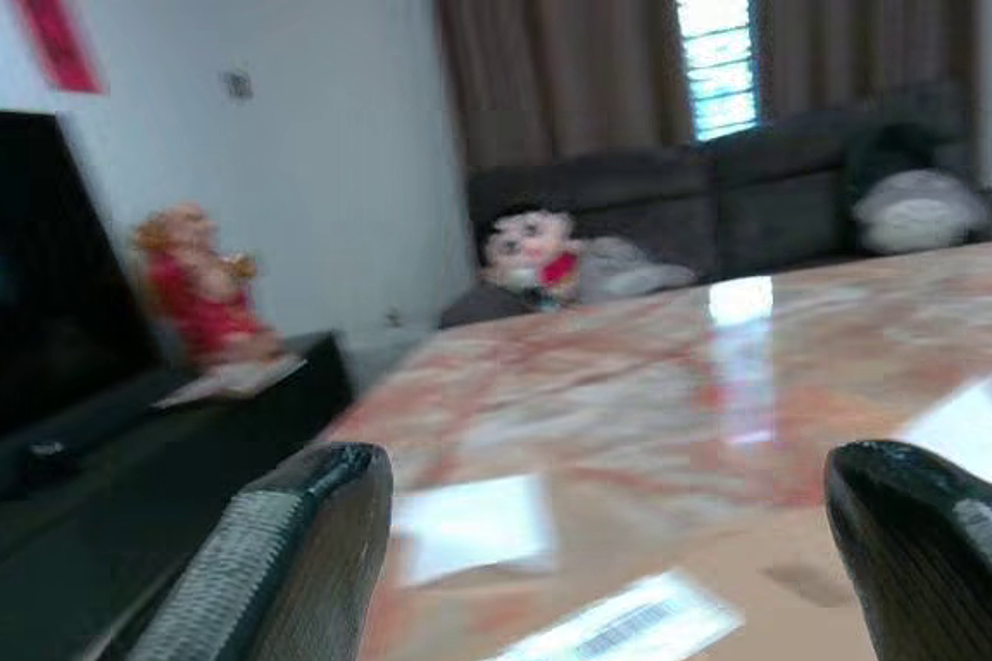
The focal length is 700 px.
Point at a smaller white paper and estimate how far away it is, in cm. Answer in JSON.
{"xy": [480, 525], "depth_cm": 44.4}
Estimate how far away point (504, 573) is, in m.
0.387
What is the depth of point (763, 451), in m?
0.469
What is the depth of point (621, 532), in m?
0.406
